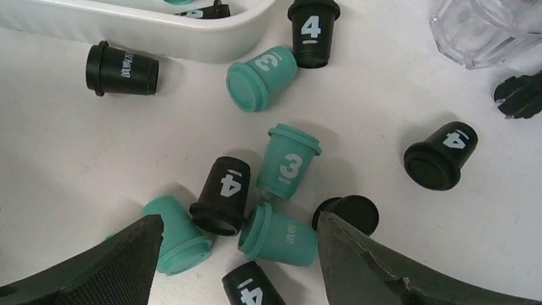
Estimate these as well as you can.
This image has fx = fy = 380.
The side of the gripper that the shallow white plastic storage basket seen at (x=81, y=9) is on is the left.
Looking down the gripper's axis, the fingertips are behind the shallow white plastic storage basket seen at (x=81, y=9) by thirteen centimetres.
